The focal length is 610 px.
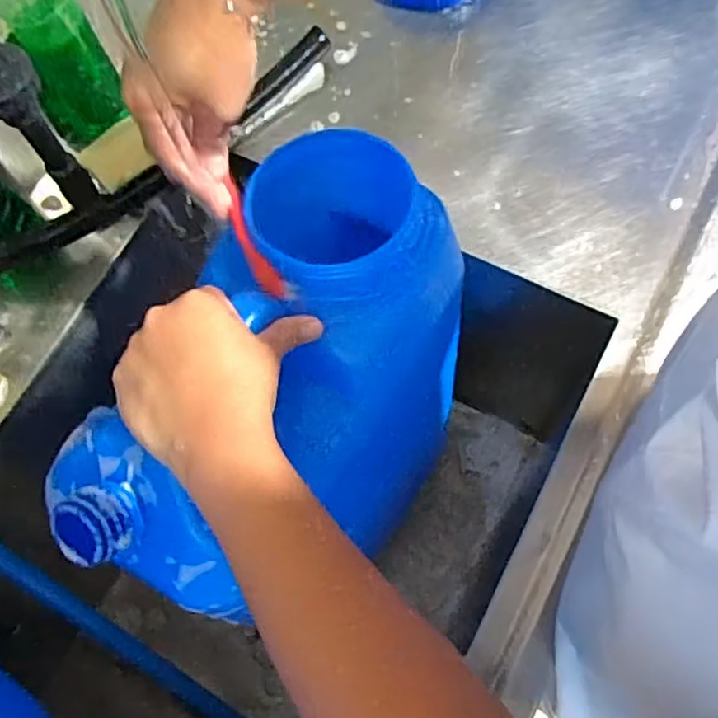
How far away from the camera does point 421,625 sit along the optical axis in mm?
271

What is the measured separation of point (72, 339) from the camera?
0.580 meters

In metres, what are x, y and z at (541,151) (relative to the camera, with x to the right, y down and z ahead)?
(0.172, -0.189, 0.598)

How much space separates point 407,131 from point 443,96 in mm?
53

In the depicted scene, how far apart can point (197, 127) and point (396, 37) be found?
1.144 feet

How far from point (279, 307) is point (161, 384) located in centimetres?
10.1

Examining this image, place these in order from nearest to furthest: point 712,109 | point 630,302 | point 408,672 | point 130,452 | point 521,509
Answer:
point 408,672 → point 130,452 → point 630,302 → point 712,109 → point 521,509

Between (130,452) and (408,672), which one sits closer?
(408,672)

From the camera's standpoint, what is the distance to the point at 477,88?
0.627 metres

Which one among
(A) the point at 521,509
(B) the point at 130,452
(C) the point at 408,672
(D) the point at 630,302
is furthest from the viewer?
(A) the point at 521,509

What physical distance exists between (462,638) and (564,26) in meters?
0.677

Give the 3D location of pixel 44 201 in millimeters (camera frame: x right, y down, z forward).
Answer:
(-295, -142, 625)

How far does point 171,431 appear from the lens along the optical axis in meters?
0.311

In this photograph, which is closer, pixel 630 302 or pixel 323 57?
pixel 630 302

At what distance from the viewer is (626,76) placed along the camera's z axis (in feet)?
2.049

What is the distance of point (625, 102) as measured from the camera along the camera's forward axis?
612 mm

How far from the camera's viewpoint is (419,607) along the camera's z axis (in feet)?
2.426

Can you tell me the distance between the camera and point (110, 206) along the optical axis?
577 millimetres

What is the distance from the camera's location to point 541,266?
0.546 metres

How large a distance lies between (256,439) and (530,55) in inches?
20.55

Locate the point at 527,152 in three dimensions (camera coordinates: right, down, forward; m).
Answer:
(0.159, -0.188, 0.599)

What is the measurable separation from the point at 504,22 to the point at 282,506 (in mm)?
574

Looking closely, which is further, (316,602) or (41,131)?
(41,131)
